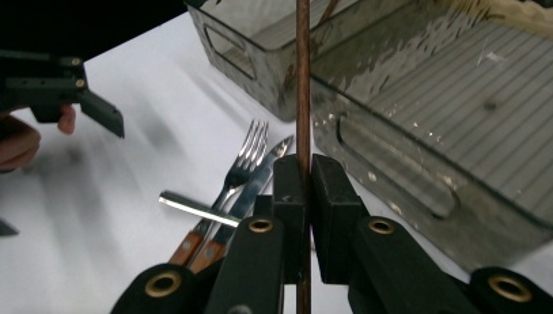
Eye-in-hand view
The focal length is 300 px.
Judging by eye, point 121,90 is 349 millimeters from the camera.
From where the picture was taken, point 166,25 is about 431 millimeters away.
Point 279,230 appears at a camera distance of 66 millimeters.
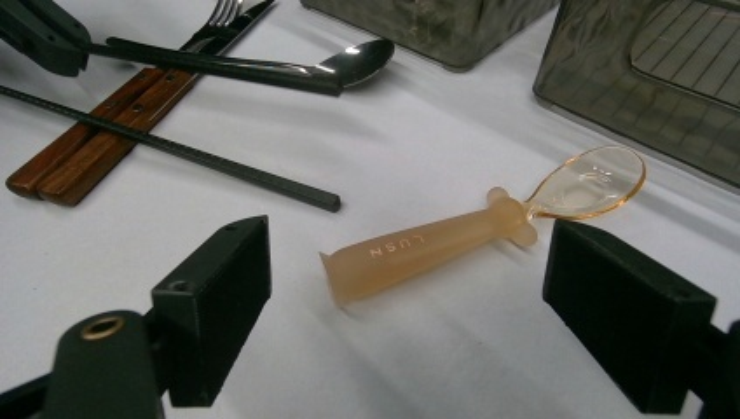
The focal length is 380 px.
Judging by eye, the amber plastic spoon at 472,238 is 138 millimeters from the camera.
From where the picture was taken, point 615,205 is about 148 millimeters away.
Point 281,164 appears at a camera distance of 178 millimeters.
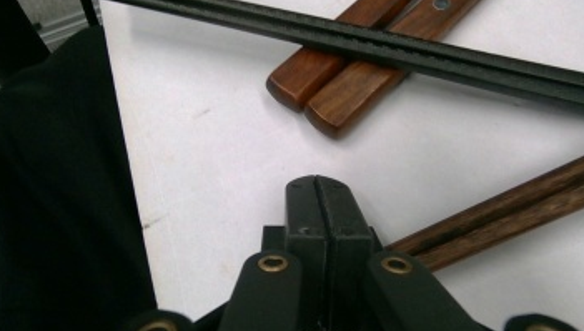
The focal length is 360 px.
Judging by eye, the brown chopsticks at 526,203 are 104 millimeters from the camera.
From where the picture was taken, point 539,60 is about 126 millimeters away.
Point 287,60 appears at a camera distance of 124 millimeters.
